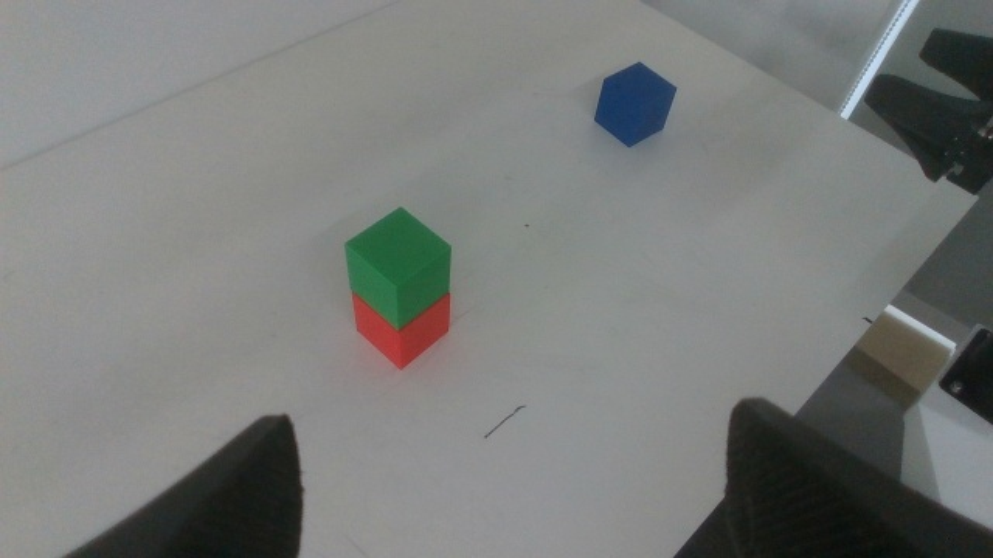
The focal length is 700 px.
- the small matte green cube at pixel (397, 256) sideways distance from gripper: Left 68 mm.
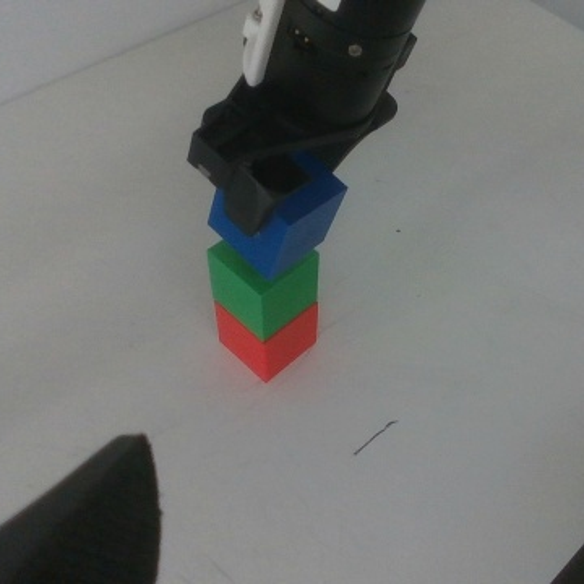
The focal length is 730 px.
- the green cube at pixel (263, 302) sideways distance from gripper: Left 65 mm.
